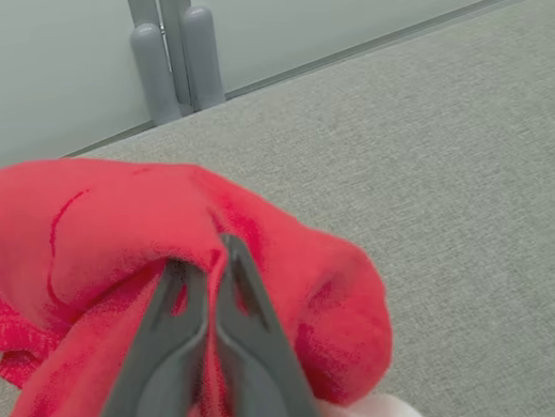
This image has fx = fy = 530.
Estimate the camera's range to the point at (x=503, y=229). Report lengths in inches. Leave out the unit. 12.6
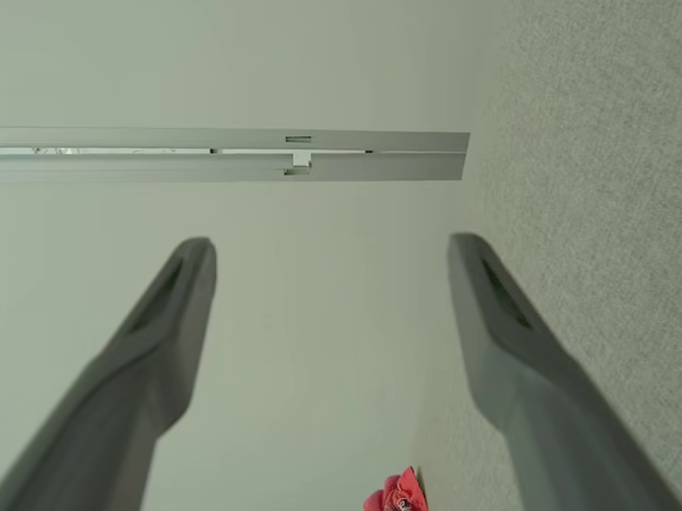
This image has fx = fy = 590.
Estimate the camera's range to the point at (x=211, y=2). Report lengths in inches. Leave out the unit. 26.9
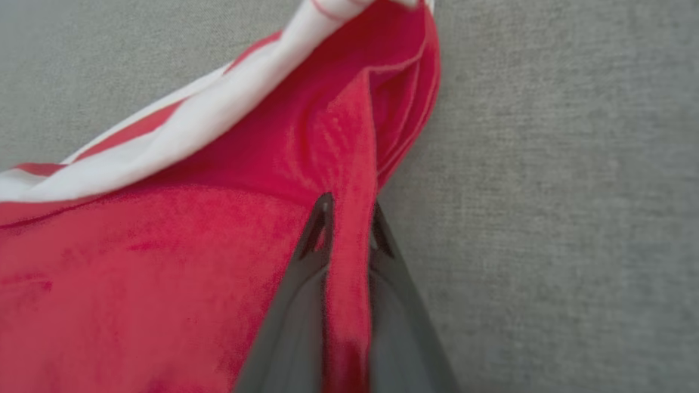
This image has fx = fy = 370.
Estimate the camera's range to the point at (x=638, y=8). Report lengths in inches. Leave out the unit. 3.8
